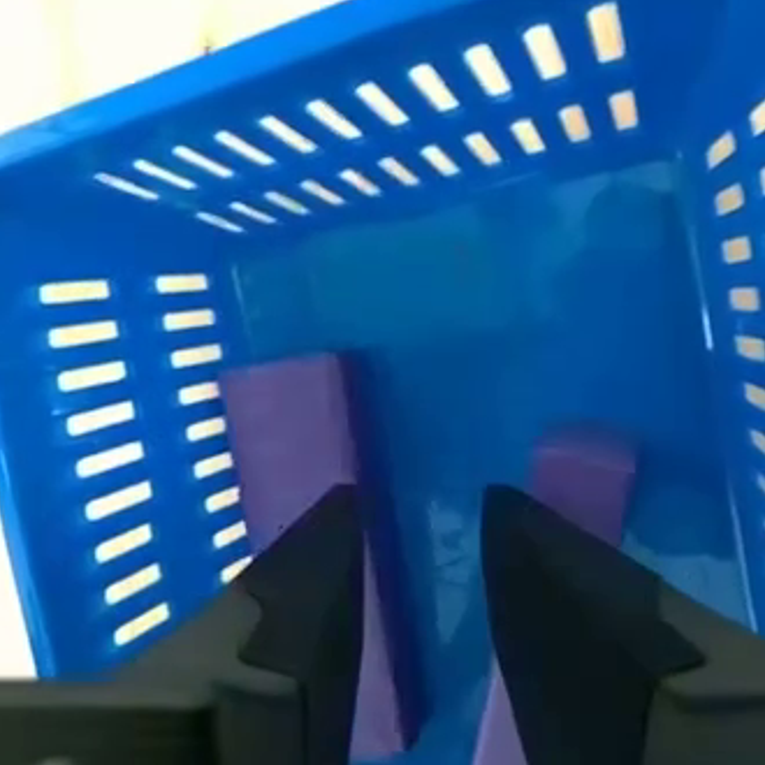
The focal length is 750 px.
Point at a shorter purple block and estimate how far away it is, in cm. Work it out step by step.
Position in the image: (580, 483)
Edges: (531, 474), (629, 494)
Span in the image = √((629 − 531)² + (494 − 474)²) = 100 px
Physical span ≈ 1.4 cm
Distance from the camera = focal length × physical span ÷ span in the image = 750 × 1.4 ÷ 100 = 10.5 cm
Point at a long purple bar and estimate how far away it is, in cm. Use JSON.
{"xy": [288, 474], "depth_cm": 13.4}
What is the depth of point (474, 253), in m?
0.13
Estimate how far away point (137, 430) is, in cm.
12.6
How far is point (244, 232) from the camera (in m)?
0.14
